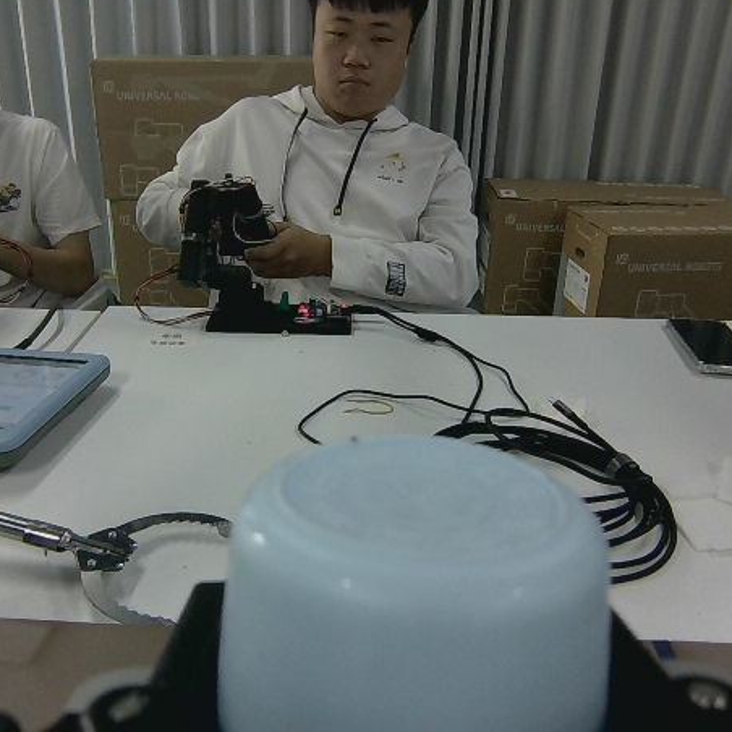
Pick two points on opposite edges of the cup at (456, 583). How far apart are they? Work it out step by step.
Physical span ≈ 5.7 cm
Opposite edges: (225, 583), (608, 583)
Apparent span = 608 - 225 = 383 px
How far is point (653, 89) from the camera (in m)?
3.09
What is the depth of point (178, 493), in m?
0.68
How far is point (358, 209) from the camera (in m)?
1.34
